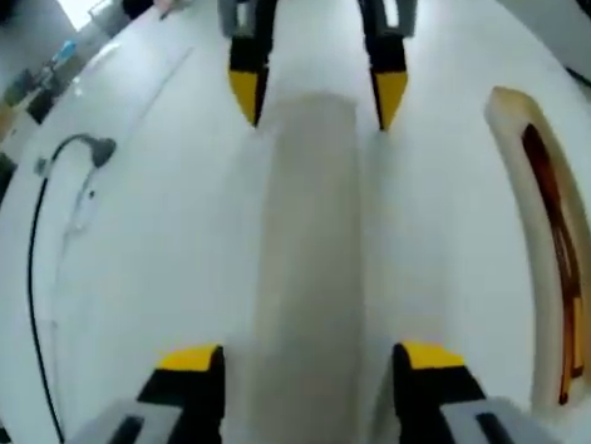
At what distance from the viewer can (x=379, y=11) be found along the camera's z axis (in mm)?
105

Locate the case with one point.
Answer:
(555, 259)

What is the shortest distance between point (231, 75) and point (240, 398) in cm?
19.2

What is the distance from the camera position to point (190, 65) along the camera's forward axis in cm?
27.8

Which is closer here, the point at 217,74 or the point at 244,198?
the point at 244,198

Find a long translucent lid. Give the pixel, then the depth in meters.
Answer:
[306,272], 0.140 meters

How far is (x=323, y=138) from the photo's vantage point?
0.177m

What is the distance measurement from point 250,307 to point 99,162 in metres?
0.239

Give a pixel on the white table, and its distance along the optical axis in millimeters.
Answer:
[153, 259], 165 millimeters

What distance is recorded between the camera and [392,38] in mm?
116

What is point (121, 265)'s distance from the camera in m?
0.169

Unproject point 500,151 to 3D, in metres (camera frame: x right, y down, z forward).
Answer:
(0.152, -0.056, 0.148)

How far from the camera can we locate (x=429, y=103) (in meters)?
0.177

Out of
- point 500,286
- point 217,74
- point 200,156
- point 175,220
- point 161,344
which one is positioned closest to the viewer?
point 500,286

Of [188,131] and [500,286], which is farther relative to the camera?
[188,131]

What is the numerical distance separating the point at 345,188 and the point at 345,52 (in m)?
0.169

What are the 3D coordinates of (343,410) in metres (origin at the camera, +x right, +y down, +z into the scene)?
(0.023, 0.095, 0.106)

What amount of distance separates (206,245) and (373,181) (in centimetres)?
11.2

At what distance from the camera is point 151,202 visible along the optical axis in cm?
18.7

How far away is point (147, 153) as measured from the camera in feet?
0.705
